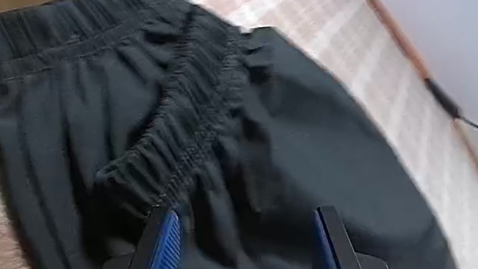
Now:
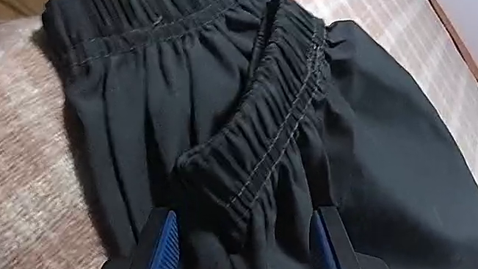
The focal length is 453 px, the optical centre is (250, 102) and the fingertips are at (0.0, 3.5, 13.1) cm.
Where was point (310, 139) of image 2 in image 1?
[226, 147]
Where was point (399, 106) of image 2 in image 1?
[323, 109]
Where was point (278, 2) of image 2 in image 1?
[192, 14]
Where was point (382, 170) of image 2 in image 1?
[305, 174]
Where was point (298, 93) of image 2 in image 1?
[213, 103]
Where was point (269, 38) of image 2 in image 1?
[181, 51]
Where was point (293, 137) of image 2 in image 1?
[209, 146]
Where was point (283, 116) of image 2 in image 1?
[197, 127]
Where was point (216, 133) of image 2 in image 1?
[131, 147]
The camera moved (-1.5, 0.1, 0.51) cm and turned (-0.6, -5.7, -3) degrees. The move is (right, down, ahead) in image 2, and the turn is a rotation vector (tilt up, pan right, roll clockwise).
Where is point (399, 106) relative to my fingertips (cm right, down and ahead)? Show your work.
Match in image 1: (323, 109)
Lens distortion: too large to triangulate
Depth by eye: about 19.1 cm
Right of the camera: about 6.5 cm
Down from the camera: about 0.2 cm
Offset = (right, down, depth) - fingertips = (6.5, 0.2, 19.1) - (0.0, 3.5, 13.1) = (6.5, -3.3, 6.0) cm
Between the fingers? no
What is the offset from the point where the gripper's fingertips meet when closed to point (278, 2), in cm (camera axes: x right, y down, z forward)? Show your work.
Match in image 1: (192, 14)
Lens distortion: small
Without the rotation = (192, 14) rotated by (0.6, 5.7, 3) degrees = (242, 8)
Disparity in x = 242 - 278 = -36 px
Pixels from centre = 242 - 250 = -8 px
Depth = (focal length * move right - pixels from centre * move ahead) / disparity = (453 * (-1.5) - (-8) * 0.51) / (-36) = (-679.5 - (-4.08)) / (-36) = -675.42 / (-36) = 18.8 cm
Right of the camera = (x - centre x) * depth / focal length = (278 - 250) * 18.8 / 453 = 1.2 cm
Down from the camera = (y - centre y) * depth / focal length = (2 - 102) * 18.8 / 453 = -4.2 cm
Offset = (right, down, depth) - fingertips = (1.2, -4.2, 18.8) - (0.0, 3.5, 13.1) = (1.2, -7.7, 5.7) cm
Between the fingers? no
